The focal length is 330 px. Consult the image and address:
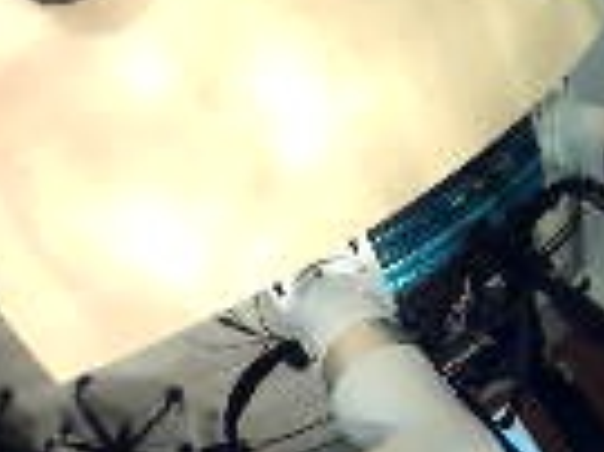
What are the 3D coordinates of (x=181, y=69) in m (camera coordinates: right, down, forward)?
(-0.102, -0.153, 0.294)

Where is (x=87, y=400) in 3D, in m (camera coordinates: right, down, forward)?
(-0.862, 0.800, 1.147)

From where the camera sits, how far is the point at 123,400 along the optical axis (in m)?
1.19

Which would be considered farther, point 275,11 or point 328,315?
point 328,315

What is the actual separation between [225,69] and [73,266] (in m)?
0.27

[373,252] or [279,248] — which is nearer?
[279,248]

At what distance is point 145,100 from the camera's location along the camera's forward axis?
11.44 inches

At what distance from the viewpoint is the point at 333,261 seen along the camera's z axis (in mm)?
429

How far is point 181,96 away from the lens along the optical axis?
0.30 metres

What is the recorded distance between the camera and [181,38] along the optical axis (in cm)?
28.6

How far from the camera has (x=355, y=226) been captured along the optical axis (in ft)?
1.27

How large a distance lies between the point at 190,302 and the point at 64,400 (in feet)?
4.46

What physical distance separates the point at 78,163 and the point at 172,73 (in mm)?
134

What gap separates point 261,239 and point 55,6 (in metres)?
0.33

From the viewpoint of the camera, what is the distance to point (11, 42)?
22.9cm

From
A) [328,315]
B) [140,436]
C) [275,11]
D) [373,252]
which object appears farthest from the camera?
[140,436]

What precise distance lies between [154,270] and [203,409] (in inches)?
48.85

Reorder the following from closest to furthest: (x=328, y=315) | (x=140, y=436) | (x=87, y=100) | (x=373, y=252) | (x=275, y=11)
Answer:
(x=87, y=100) < (x=275, y=11) < (x=328, y=315) < (x=373, y=252) < (x=140, y=436)

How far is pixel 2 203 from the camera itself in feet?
0.87

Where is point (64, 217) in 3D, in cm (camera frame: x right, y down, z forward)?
(-24.5, -1.2, 29.4)

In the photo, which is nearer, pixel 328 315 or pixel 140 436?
pixel 328 315

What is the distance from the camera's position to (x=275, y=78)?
1.056ft

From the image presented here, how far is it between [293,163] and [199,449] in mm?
1533
